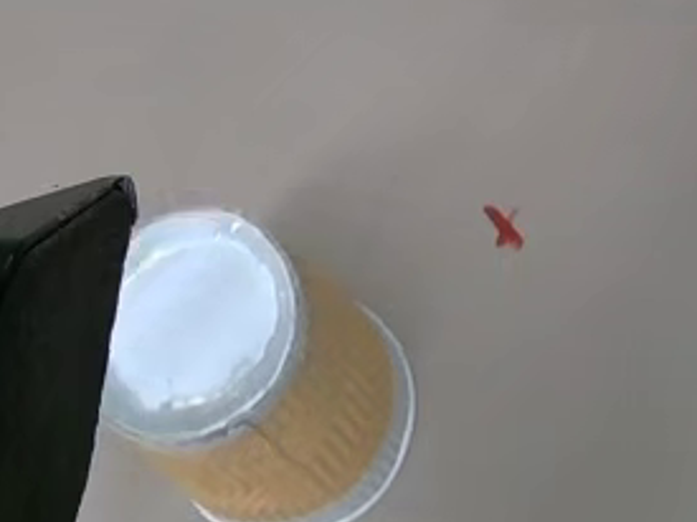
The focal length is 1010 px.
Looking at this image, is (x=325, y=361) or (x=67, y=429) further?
(x=325, y=361)

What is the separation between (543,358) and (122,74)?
175 millimetres

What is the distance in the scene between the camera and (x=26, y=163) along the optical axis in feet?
1.13

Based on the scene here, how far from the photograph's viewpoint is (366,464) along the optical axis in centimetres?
26.4

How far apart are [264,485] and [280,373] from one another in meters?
0.04

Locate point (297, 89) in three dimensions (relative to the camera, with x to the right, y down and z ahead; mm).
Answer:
(-17, -57, 329)

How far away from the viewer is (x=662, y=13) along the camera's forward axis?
308 mm

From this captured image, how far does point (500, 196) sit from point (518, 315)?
0.04 metres

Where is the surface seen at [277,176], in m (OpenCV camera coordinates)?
(-0.022, -0.027, 0.319)

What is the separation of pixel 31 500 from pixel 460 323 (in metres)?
0.22

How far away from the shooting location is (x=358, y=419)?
0.25 metres

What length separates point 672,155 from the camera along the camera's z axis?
29.0cm

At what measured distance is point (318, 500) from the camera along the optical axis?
0.26m

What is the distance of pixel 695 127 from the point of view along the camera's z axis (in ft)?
0.96

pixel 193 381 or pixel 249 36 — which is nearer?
pixel 193 381

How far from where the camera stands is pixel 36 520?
0.08 metres

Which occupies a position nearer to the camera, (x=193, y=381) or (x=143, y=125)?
(x=193, y=381)

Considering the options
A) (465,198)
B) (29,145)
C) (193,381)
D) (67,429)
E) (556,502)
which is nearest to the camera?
(67,429)

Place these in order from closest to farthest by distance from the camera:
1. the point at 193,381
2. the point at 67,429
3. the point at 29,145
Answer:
1. the point at 67,429
2. the point at 193,381
3. the point at 29,145

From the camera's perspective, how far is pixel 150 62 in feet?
1.14

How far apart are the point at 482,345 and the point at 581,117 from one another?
0.252ft

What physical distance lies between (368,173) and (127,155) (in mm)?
83

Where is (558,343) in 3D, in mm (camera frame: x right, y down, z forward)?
(58, 23, 280)
